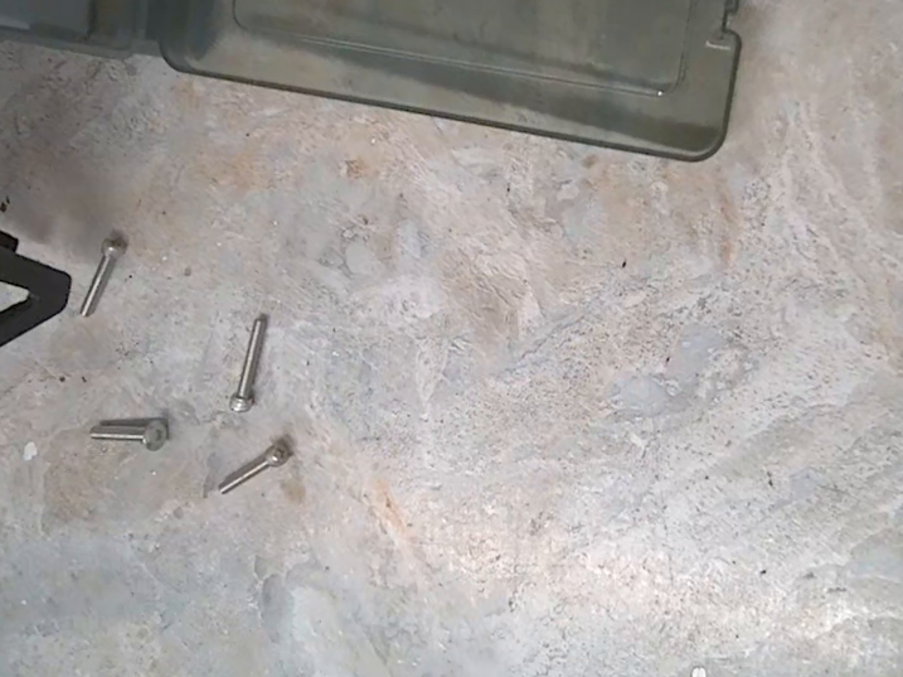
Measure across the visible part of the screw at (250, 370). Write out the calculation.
Real span ≈ 3.8 cm
Opposite edges: (238, 412), (266, 316)
Apparent span = √((266 - 238)² + (412 - 316)²) = 100 px
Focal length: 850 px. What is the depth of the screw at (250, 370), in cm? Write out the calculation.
Depth = focal length · real span / apparent span = 850 · 3.8 / 100 = 32.3 cm
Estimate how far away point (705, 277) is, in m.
0.289
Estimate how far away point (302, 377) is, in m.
0.340
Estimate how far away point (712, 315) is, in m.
0.289
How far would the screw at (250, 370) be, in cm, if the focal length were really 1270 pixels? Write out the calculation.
Depth = focal length · real span / apparent span = 1270 · 3.8 / 100 = 48.3 cm
